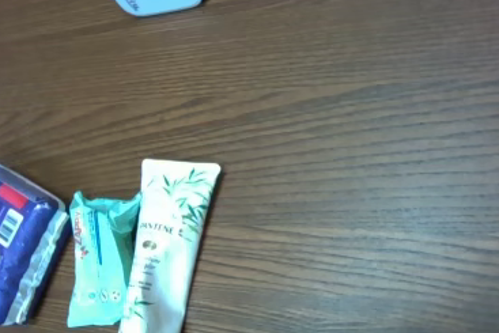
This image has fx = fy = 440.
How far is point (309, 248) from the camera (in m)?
0.364
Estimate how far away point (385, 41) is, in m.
0.363
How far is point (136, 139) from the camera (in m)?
0.437
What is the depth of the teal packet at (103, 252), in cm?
41.2
